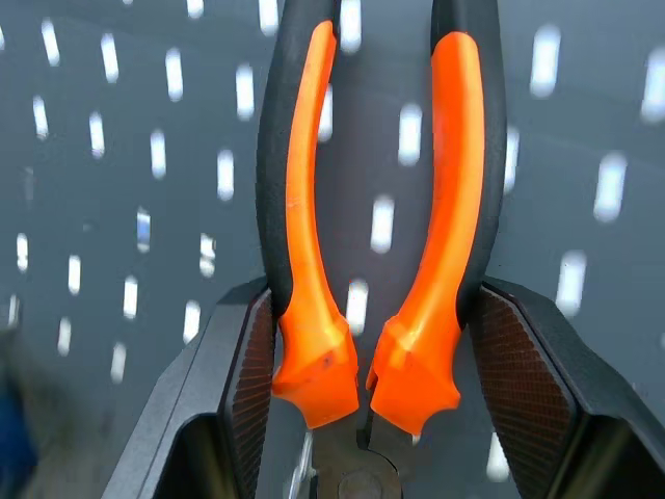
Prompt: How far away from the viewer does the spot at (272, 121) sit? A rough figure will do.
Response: The spot at (272, 121) lies at roughly 3 inches from the camera.

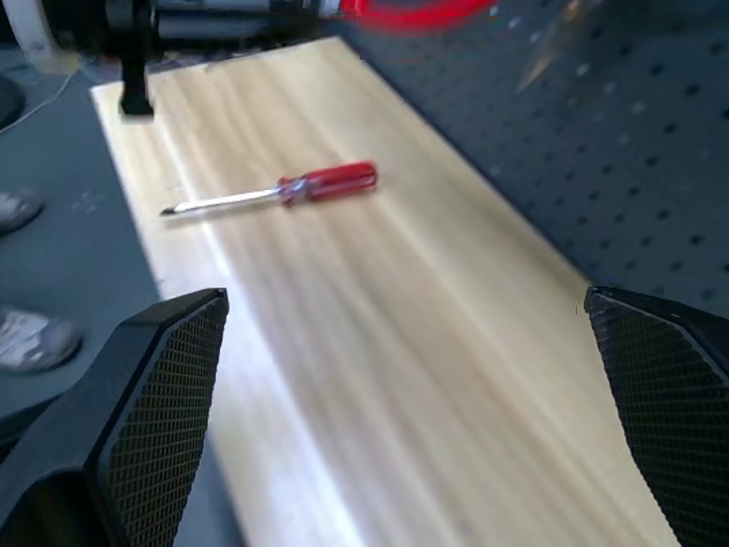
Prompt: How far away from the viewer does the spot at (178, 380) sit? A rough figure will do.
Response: The spot at (178, 380) lies at roughly 3 inches from the camera.

